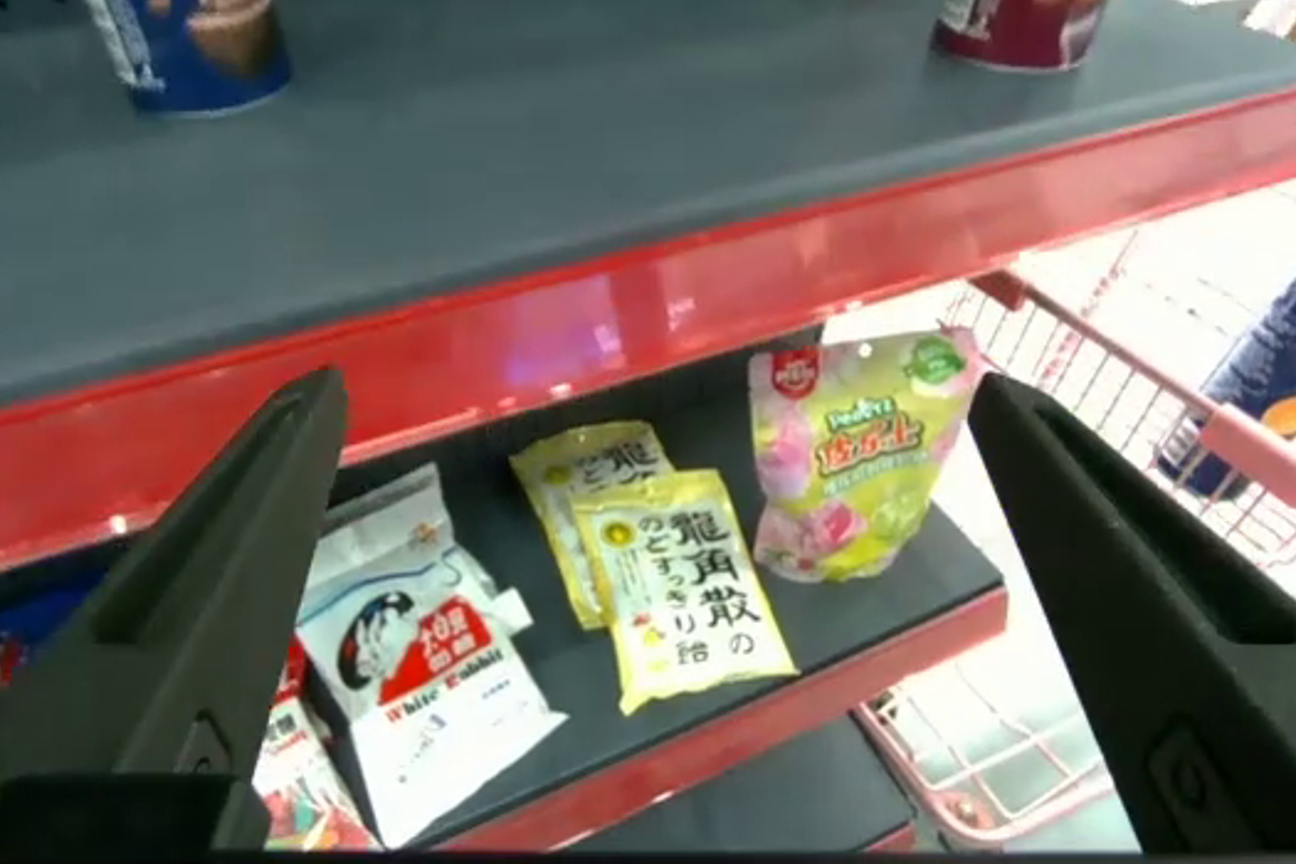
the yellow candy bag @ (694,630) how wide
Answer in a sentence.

My estimate is 4.7 inches.

